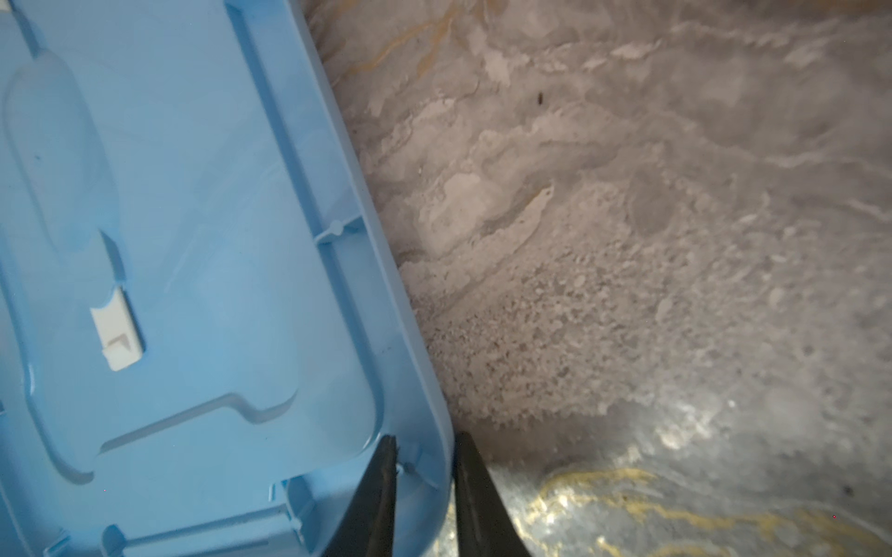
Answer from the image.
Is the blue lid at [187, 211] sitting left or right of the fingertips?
Left
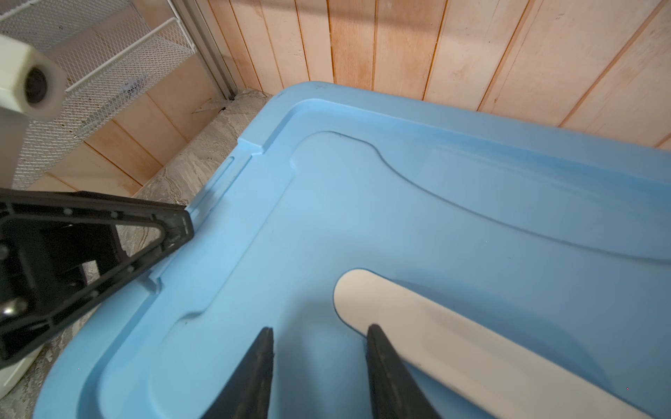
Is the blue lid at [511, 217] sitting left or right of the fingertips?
Right
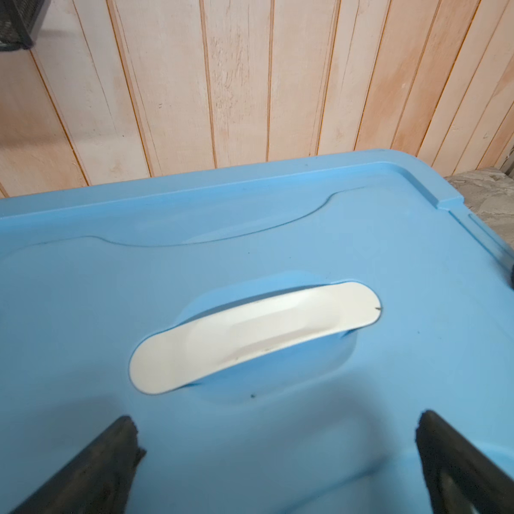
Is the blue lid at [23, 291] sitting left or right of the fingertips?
Left
